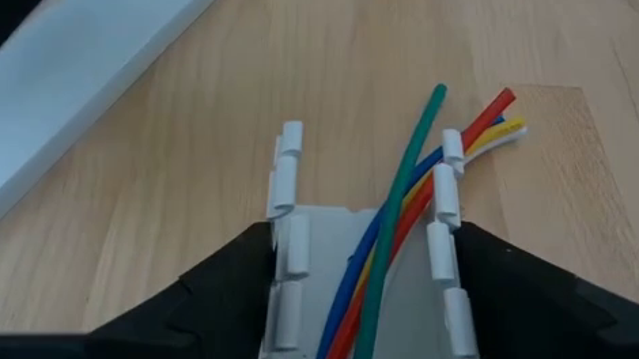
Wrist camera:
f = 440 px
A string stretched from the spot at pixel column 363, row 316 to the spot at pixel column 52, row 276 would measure 92 millimetres.
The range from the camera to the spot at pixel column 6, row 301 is 128 millimetres.
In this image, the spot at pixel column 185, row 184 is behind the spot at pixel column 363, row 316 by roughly 30 millimetres.
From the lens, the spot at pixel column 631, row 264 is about 136 millimetres away.
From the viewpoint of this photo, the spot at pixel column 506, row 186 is 149 millimetres away.
